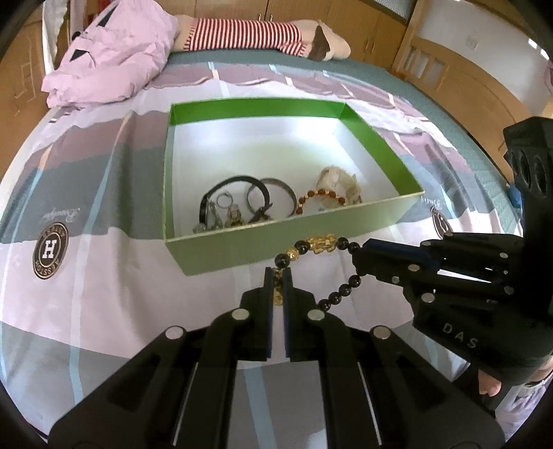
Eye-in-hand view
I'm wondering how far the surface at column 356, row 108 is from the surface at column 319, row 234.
~17.1 in.
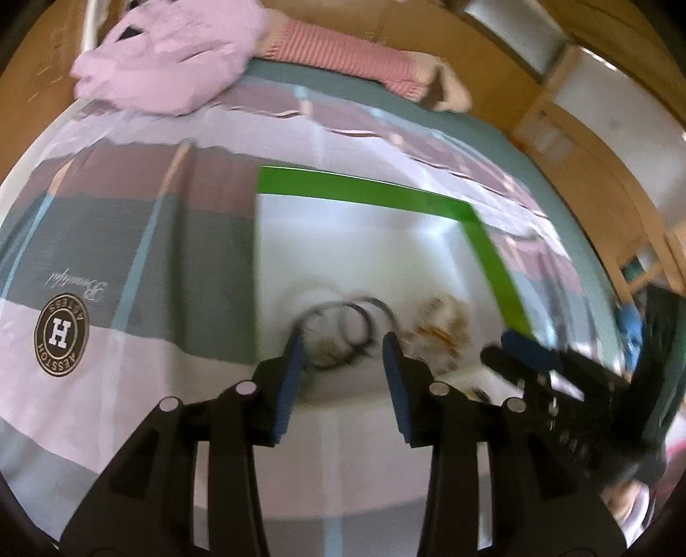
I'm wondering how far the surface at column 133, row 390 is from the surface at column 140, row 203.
~7.9 in.
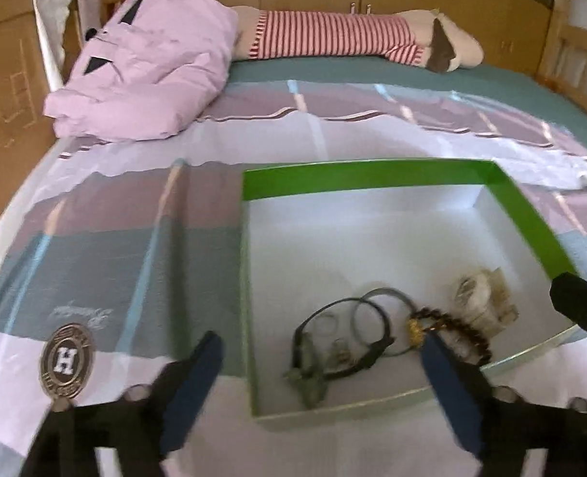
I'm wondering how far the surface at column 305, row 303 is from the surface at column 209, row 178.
~8.5 in.
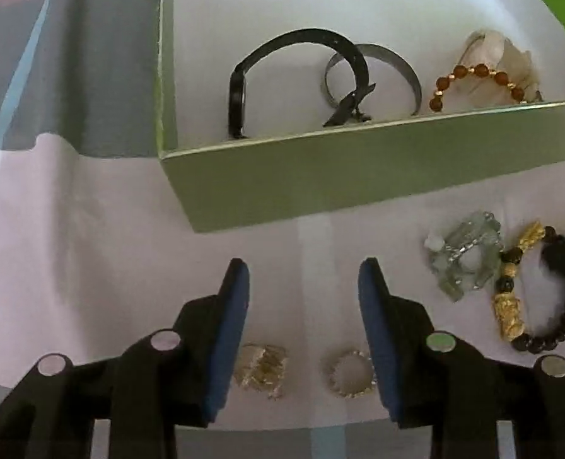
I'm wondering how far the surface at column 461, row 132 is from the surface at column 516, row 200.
~3.5 in.
